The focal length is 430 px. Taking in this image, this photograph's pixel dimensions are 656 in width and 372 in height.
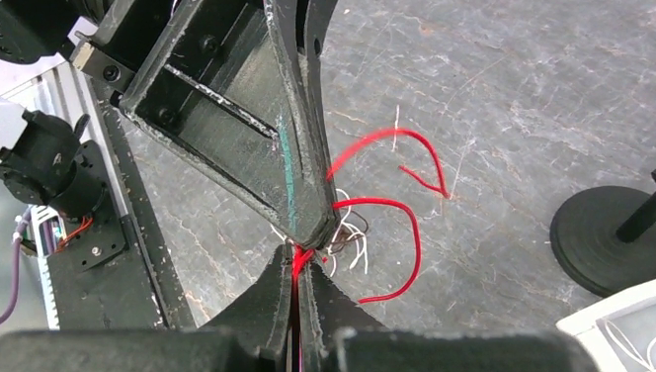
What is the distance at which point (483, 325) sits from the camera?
1.324 feet

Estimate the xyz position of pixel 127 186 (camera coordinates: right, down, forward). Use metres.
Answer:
(-0.268, 0.001, 0.554)

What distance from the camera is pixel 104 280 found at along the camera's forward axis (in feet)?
1.587

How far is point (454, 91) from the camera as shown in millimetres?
545

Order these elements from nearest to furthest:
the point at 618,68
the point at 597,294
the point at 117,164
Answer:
the point at 597,294
the point at 618,68
the point at 117,164

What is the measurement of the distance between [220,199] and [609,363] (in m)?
0.412

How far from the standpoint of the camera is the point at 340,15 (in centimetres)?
64.8

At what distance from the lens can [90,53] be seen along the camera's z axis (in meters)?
0.140

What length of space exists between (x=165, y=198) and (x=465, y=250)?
363 mm

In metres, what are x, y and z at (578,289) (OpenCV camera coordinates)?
(0.233, 0.097, 0.408)

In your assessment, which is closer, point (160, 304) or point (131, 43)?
point (131, 43)

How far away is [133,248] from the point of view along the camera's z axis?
0.501 metres

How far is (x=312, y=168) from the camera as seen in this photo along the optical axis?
13.6 centimetres

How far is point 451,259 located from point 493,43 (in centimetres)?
30.5

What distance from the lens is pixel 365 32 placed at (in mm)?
623

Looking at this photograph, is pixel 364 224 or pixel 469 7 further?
pixel 469 7

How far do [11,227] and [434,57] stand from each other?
612 mm

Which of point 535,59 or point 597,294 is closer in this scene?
point 597,294

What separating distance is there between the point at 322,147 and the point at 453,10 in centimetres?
55.3

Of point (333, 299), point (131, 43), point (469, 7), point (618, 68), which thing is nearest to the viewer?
point (333, 299)

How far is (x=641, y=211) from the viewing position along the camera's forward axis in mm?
371

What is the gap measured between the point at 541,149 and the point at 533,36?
17.5 cm

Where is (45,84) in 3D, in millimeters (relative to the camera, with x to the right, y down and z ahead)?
(-471, -169, 685)
